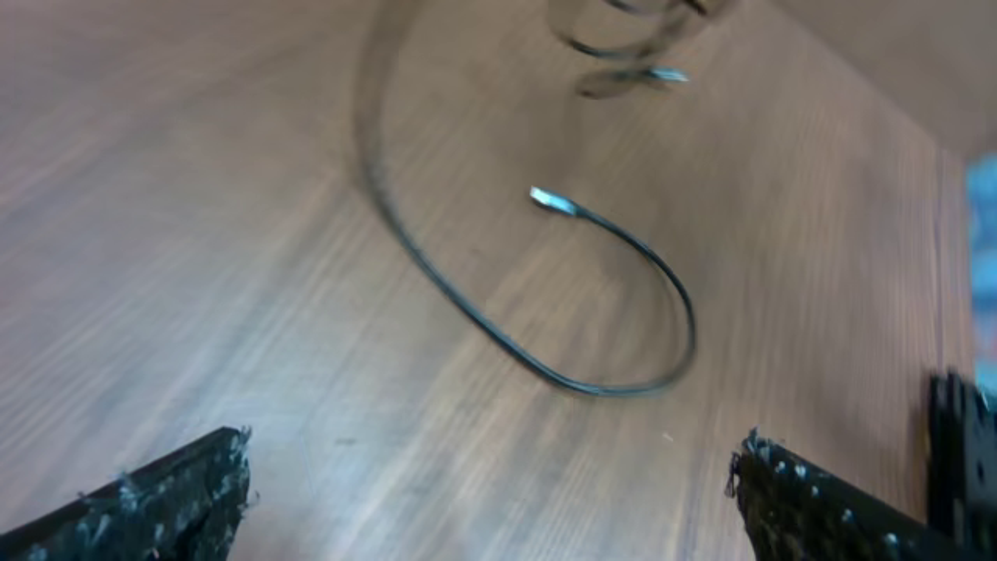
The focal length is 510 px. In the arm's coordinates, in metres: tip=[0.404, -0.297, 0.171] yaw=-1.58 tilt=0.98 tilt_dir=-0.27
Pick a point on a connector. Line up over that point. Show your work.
Connector: at (549, 200)
Where the gripper would land: (364, 506)
Gap right in the picture: about 0.104 m
Gap up in the picture: about 0.204 m
Picture right, in the arm's axes = (cos(yaw), sin(yaw)) = (cos(-1.58), sin(-1.58)) = (-0.009, -1.000)
Picture up, in the arm's axes = (-sin(yaw), cos(yaw)) = (1.000, -0.009)
Move = gap right * picture right + gap up * picture up = 0.104 * (-0.009, -1.000) + 0.204 * (1.000, -0.009) = (0.203, -0.106) m
Target = tip + move = (0.404, -0.297) + (0.203, -0.106) = (0.607, -0.403) m
Distance to move = sqrt(0.203^2 + (-0.106)^2) = 0.229 m
Lined up to begin with (within 0.02 m)? 0.229 >= 0.02, so no
